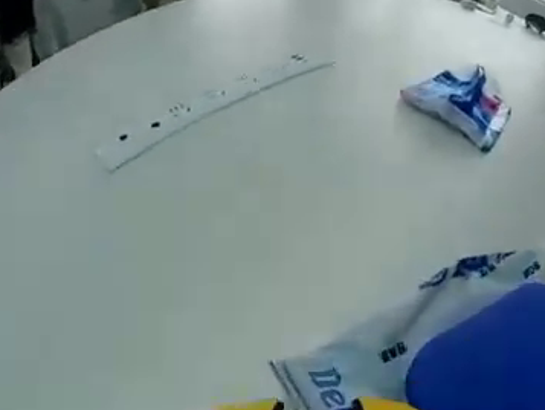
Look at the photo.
| the small blue packet at (461, 101) or the white wipes packet at (492, 361) farther away | the small blue packet |
| the round white table at (125, 277) depth from viewpoint | 188 mm |
| the spot at (506, 191) depth estimate | 228 mm |
| sensor-to-white power strip at (209, 101) distance | 318 mm |
| the spot at (86, 357) camera depth | 153 mm |
| the spot at (353, 29) observed depth | 482 mm |
| depth at the spot at (467, 367) | 111 mm |
